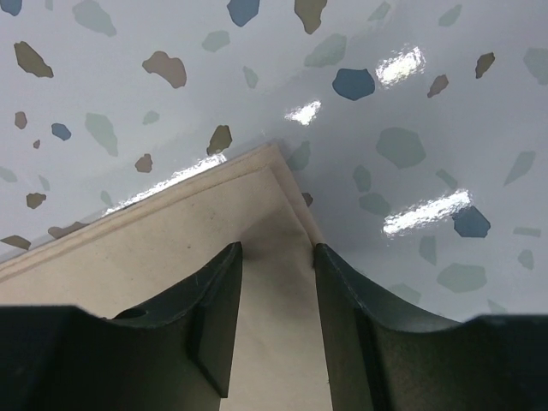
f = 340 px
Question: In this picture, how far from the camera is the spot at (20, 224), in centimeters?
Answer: roughly 17.5 centimeters

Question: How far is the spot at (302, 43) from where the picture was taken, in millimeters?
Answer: roughly 127 millimeters

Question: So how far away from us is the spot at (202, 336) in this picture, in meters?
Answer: roughly 0.075 meters

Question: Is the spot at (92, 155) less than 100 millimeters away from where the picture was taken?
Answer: no

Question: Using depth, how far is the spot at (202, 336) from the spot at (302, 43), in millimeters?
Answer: roughly 108 millimeters

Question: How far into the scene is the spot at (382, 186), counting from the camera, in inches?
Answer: roughly 5.5 inches

